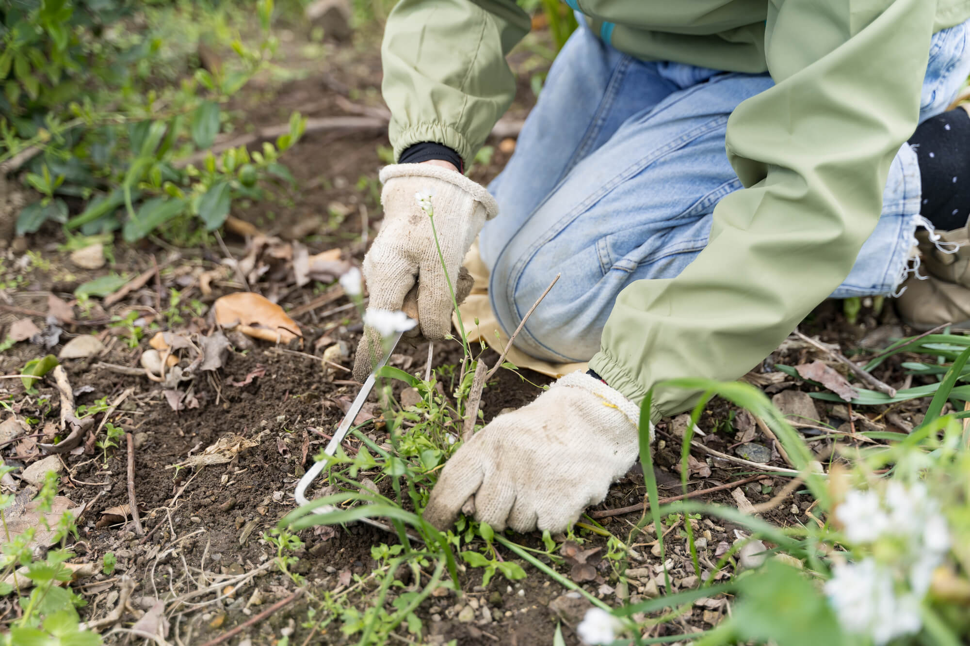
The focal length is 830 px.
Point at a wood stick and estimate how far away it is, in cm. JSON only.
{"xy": [672, 497], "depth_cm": 65.7}
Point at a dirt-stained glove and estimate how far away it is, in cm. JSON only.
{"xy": [542, 460], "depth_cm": 58.9}
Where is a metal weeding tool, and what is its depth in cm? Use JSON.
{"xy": [339, 438], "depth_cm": 62.5}
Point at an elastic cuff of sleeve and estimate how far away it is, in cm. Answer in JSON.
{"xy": [622, 381], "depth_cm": 60.6}
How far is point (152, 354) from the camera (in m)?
0.791
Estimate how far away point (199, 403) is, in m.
0.746
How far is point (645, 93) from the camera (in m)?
0.890
